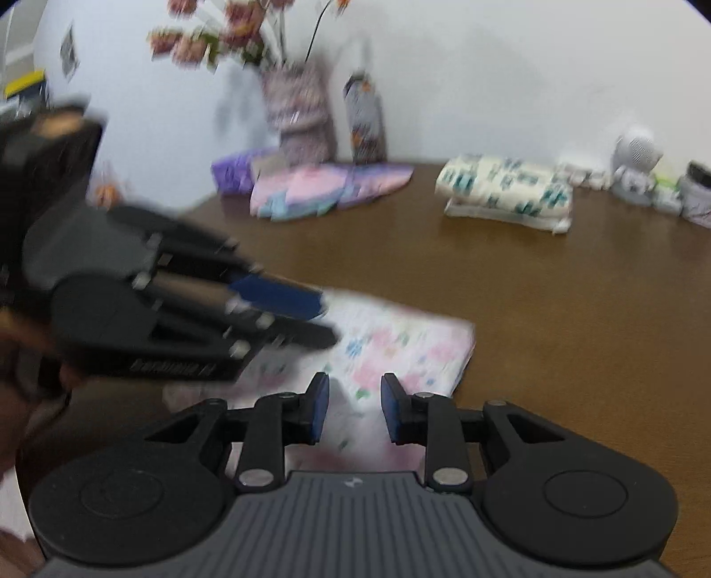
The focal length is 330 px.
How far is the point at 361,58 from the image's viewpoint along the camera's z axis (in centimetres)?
56.7

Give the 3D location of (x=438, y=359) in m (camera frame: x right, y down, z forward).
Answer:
(0.046, 0.033, 0.177)

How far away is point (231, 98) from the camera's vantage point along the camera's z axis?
30.81 inches

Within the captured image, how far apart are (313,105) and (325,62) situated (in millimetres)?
128

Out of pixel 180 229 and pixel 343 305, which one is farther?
pixel 343 305

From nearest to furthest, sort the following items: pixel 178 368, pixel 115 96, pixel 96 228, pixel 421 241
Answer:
pixel 178 368 → pixel 96 228 → pixel 421 241 → pixel 115 96

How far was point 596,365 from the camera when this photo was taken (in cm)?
19.1

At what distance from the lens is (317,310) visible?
21.5 cm

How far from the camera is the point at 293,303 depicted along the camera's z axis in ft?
0.67

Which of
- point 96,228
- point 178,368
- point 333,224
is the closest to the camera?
point 178,368

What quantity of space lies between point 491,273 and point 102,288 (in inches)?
11.98

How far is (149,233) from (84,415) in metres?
0.20

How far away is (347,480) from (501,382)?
0.576ft

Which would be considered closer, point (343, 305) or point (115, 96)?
point (343, 305)

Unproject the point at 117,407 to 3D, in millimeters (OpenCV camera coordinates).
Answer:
(-207, 93, 223)

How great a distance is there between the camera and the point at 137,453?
54 mm

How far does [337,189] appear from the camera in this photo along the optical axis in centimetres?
48.5

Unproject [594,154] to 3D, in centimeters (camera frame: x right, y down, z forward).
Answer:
(44.6, -27.2, 45.4)

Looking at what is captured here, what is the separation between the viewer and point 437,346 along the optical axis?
18.5 centimetres

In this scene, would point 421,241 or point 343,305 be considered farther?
point 421,241

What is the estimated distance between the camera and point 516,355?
0.22 metres

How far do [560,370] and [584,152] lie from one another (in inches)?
19.94

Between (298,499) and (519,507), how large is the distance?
0.129 feet
